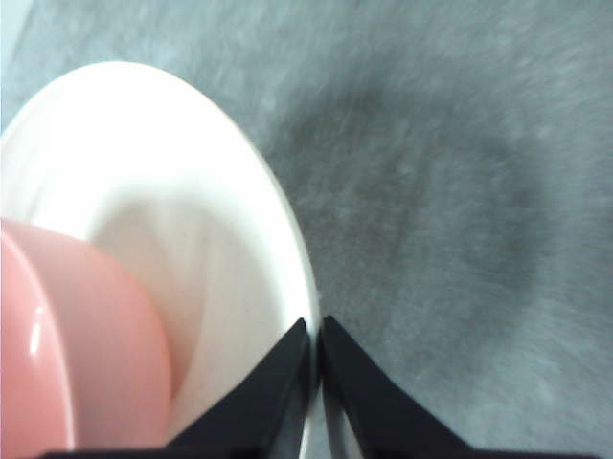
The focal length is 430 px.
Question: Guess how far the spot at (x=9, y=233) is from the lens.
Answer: The spot at (x=9, y=233) sits about 136 mm away.

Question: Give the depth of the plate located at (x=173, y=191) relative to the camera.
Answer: 179 mm.

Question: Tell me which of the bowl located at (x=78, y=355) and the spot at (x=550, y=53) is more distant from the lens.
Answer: The spot at (x=550, y=53), it's more distant.

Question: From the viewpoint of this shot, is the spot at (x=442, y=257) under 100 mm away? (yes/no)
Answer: no

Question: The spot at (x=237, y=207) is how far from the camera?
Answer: I'd say 164 mm.

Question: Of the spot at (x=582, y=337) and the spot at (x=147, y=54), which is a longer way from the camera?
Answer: The spot at (x=147, y=54) sits farther back.

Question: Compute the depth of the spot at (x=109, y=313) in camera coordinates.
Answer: About 138 mm from the camera.

